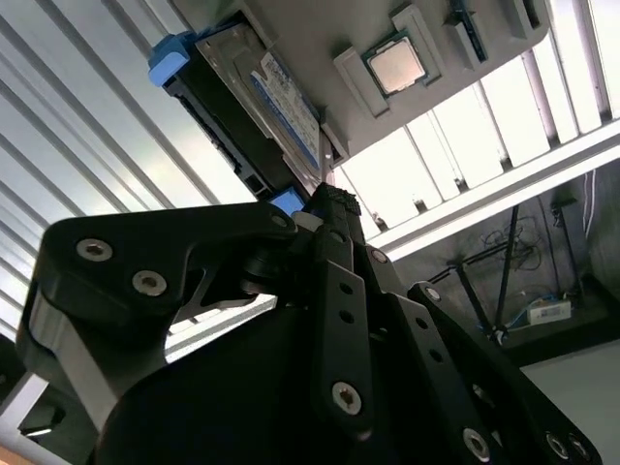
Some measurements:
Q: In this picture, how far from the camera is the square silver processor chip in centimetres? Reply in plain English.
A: The camera's distance to the square silver processor chip comes out to 27.4 cm.
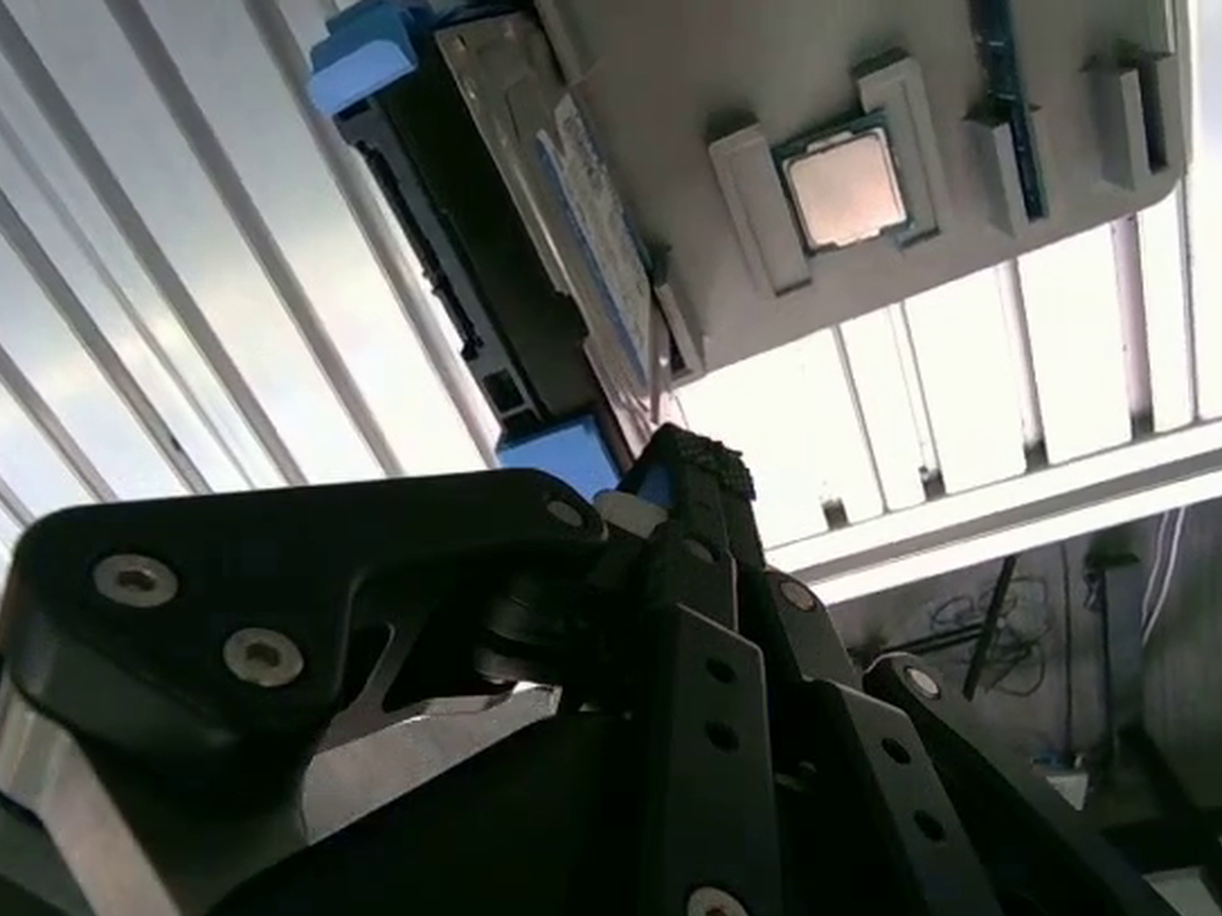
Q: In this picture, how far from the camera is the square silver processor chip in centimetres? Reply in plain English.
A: The camera's distance to the square silver processor chip comes out to 27.7 cm.
